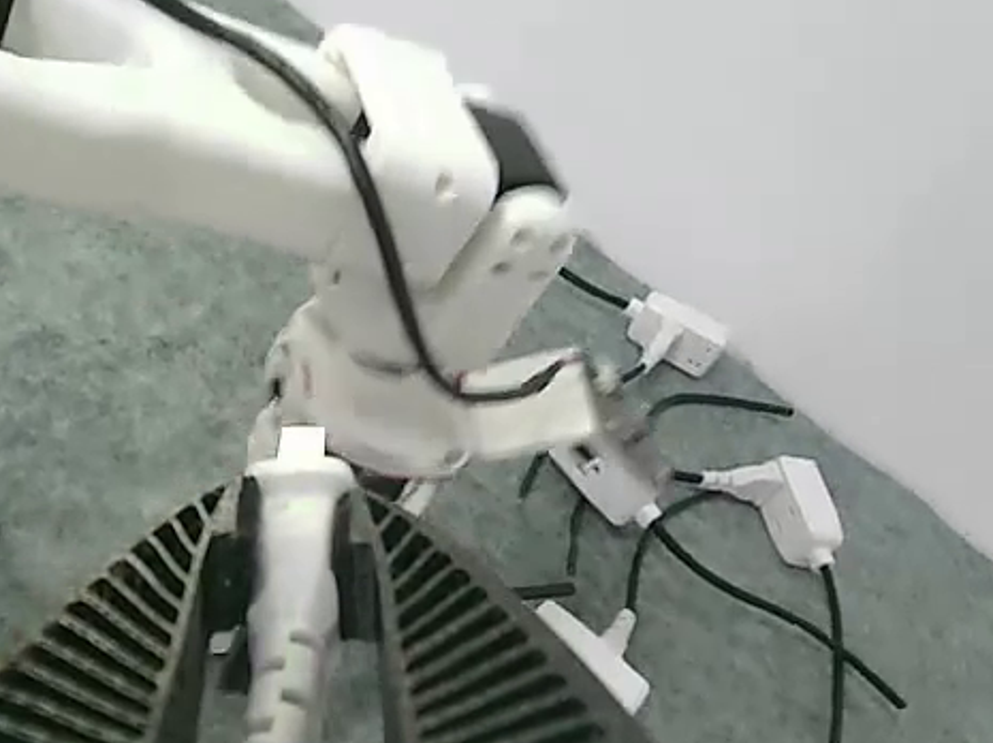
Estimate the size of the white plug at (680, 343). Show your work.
Real span ~ 5.2 cm
Edges: (631, 319), (713, 360)
Span in pixels = sqrt((713 - 631)**2 + (360 - 319)**2) = 92 px
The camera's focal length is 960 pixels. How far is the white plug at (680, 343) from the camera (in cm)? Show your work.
Depth = focal length * real span / span in pixels = 960 * 5.2 / 92 = 54.3 cm
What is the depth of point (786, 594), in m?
0.459
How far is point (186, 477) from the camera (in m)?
0.384
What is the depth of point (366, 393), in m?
0.259
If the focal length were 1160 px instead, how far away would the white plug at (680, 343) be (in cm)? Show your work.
Depth = focal length * real span / span in pixels = 1160 * 5.2 / 92 = 65.6 cm
